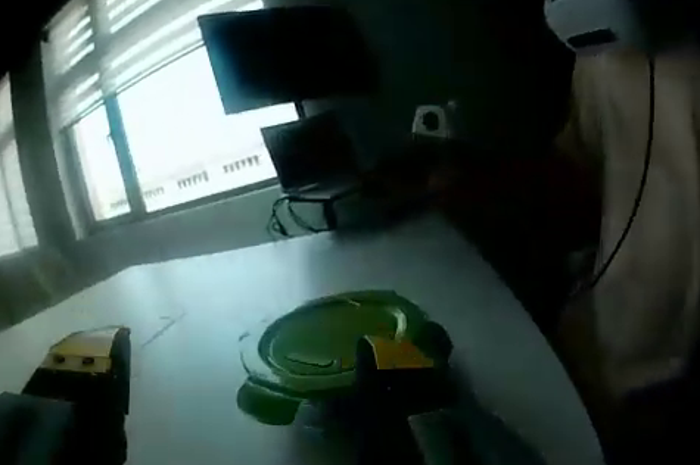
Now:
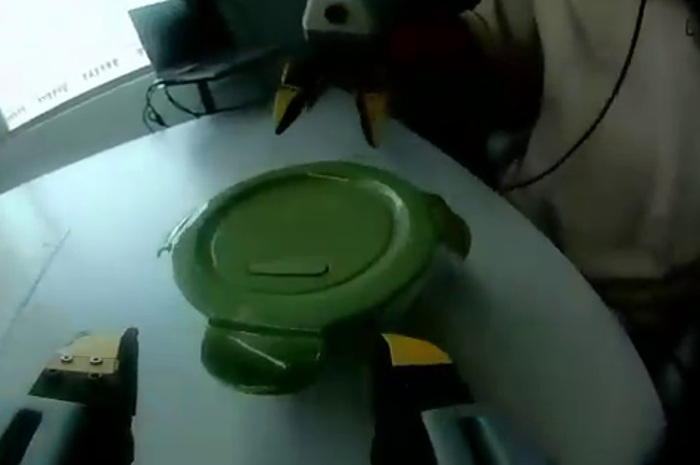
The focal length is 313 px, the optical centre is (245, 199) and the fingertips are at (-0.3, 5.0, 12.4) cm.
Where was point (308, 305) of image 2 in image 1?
[315, 380]
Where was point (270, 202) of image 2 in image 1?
[316, 316]
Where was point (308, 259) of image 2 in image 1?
[325, 355]
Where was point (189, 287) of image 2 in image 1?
[247, 360]
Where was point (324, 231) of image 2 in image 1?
[347, 341]
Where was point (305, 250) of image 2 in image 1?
[329, 351]
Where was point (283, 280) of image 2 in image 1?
[305, 366]
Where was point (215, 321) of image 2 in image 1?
[253, 379]
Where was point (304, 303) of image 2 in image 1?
[313, 379]
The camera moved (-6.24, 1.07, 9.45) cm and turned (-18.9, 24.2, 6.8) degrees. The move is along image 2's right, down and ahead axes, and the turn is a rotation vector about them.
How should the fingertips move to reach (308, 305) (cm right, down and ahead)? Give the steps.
In image 1: (315, 380)
Lens distortion: too large to triangulate
Estimated depth ≈ 13.3 cm
Right of the camera ≈ 2.9 cm
Down from the camera ≈ 4.8 cm
Offset = (right, down, depth) - fingertips = (2.9, 4.8, 13.3) - (-0.3, 5.0, 12.4) = (3.2, -0.2, 0.9) cm
Between the fingers? maybe
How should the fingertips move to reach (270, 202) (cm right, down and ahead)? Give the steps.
In image 1: (316, 316)
Lens distortion: too large to triangulate
Estimated depth ≈ 22.9 cm
Right of the camera = (x - centre x) · depth / focal length = (270 - 245) · 22.9 / 313 = 1.8 cm
Down from the camera = (y - centre y) · depth / focal length = (202 - 199) · 22.9 / 313 = 0.2 cm
Offset = (right, down, depth) - fingertips = (1.8, 0.2, 22.9) - (-0.3, 5.0, 12.4) = (2.1, -4.8, 10.5) cm
Between the fingers? no
